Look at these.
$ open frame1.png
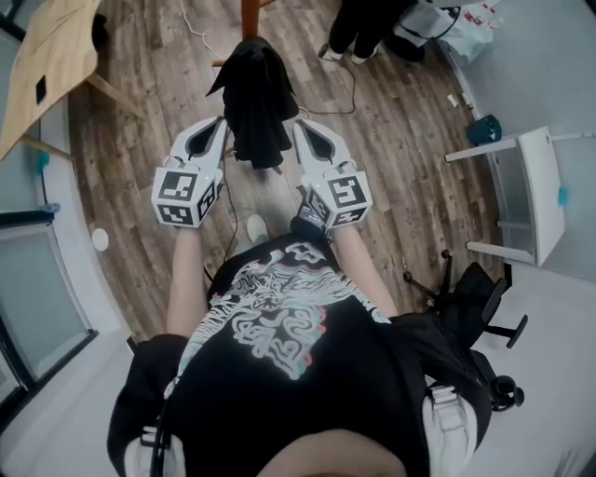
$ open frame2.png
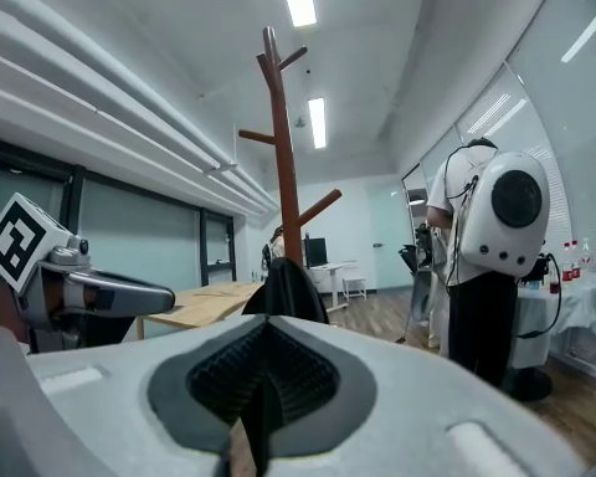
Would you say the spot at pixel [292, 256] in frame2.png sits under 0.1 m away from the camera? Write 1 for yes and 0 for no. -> 0
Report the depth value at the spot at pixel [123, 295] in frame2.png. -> roughly 0.12 m
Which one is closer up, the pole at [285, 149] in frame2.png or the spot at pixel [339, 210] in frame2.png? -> the pole at [285, 149] in frame2.png
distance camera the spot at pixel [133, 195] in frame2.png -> roughly 1.43 m
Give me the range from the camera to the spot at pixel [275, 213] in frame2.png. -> roughly 4.34 m
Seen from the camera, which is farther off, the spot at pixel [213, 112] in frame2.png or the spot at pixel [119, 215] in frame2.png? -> the spot at pixel [213, 112] in frame2.png
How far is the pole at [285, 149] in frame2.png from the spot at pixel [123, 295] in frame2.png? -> roughly 0.35 m
